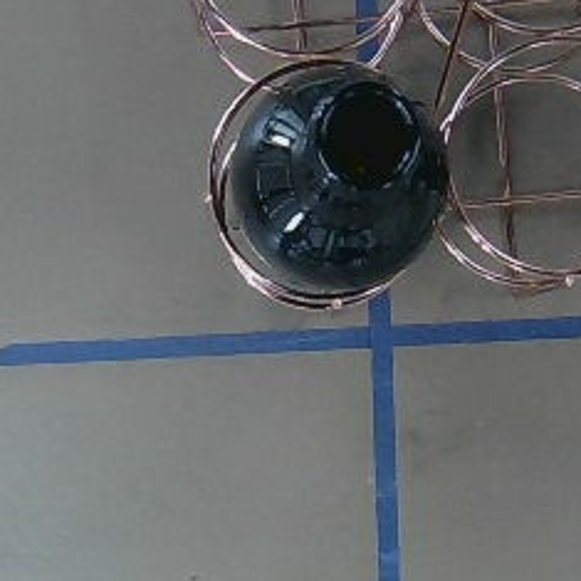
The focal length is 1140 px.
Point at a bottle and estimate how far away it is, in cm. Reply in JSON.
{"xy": [337, 159], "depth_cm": 27.5}
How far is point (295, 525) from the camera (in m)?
0.538
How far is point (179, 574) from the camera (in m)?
0.540
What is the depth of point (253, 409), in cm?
53.4
